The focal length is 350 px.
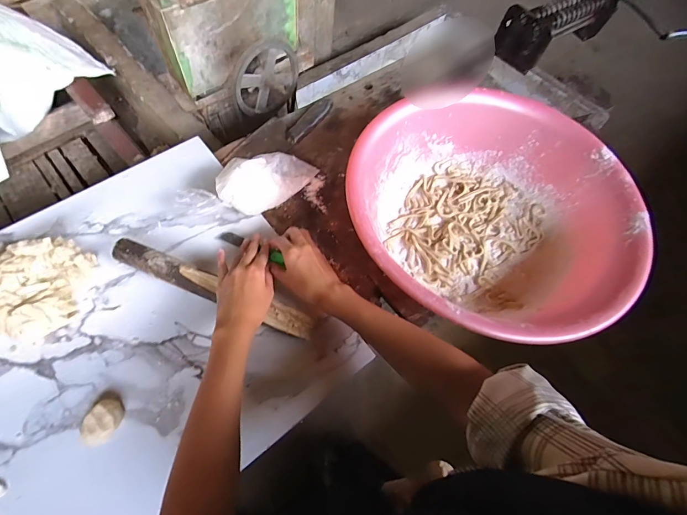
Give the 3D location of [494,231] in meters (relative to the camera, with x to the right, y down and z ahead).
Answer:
(0.250, -0.043, 0.578)

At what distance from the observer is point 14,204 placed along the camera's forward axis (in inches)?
38.58

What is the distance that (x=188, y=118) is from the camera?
922 millimetres

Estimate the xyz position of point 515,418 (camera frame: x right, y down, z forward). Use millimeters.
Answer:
(142, 133, 288)

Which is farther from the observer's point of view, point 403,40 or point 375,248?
point 403,40

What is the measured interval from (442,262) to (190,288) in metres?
0.376

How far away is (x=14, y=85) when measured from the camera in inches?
31.23

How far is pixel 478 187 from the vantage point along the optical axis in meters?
0.613

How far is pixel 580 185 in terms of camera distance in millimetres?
559

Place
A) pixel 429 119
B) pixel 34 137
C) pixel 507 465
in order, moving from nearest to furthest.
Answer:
pixel 507 465 < pixel 429 119 < pixel 34 137

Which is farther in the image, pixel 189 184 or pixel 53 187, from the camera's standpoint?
pixel 53 187

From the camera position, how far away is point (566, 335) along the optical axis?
15.88 inches

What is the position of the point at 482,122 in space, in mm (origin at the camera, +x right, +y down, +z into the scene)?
(242, -236, 607)

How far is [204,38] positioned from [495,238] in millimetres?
787

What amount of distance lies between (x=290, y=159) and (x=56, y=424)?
490 millimetres

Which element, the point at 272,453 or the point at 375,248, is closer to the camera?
the point at 375,248

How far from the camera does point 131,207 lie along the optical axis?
1.840 feet

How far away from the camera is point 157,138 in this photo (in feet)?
3.622

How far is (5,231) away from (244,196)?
363mm

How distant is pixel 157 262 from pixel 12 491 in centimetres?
29.6

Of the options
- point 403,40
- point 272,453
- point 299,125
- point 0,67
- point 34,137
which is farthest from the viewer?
point 403,40

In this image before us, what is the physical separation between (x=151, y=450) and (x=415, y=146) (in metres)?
0.584

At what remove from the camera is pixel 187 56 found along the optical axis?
2.682ft
